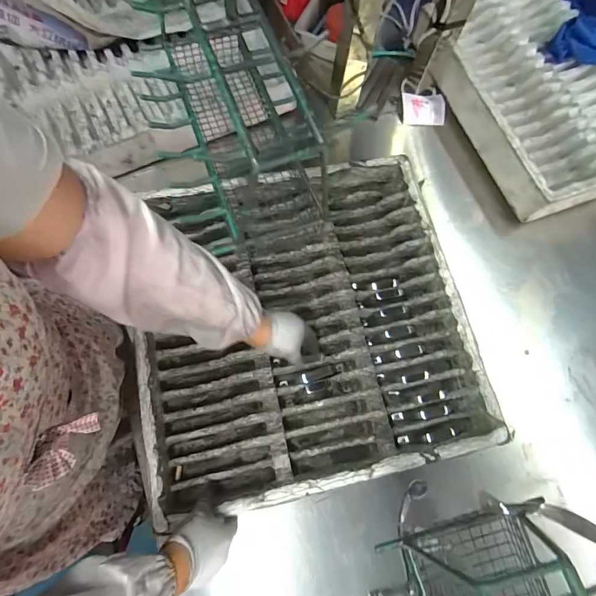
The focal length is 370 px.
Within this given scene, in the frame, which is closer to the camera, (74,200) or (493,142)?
(74,200)

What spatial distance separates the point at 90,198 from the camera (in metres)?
0.308

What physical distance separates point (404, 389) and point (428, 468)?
0.448 ft

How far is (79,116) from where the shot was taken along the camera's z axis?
2.527 feet

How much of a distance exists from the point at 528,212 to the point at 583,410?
0.383 meters

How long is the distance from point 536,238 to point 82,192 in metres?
0.857

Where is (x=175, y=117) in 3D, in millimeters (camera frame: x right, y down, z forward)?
(-232, -343, 711)

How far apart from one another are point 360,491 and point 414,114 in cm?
78.7

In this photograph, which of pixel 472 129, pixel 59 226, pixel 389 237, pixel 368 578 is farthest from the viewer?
pixel 472 129

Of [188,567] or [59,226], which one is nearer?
[59,226]

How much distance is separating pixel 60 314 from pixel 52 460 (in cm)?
24.3

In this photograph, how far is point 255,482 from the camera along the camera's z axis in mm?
590

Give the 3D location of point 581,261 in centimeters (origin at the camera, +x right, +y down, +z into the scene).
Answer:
(61.3, -8.0, 80.8)

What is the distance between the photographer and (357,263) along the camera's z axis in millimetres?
698

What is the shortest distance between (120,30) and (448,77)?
67.2 cm

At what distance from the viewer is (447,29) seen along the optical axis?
0.729 meters

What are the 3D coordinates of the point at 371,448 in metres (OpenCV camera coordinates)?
(0.121, 0.246, 0.611)

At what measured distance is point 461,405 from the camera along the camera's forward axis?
634 millimetres

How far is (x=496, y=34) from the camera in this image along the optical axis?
0.821 meters

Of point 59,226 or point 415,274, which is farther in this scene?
point 415,274

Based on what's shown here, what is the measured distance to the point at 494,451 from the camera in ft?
2.107

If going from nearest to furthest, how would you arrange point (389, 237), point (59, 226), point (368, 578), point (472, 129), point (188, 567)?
1. point (59, 226)
2. point (188, 567)
3. point (368, 578)
4. point (389, 237)
5. point (472, 129)

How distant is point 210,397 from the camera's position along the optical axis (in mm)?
621
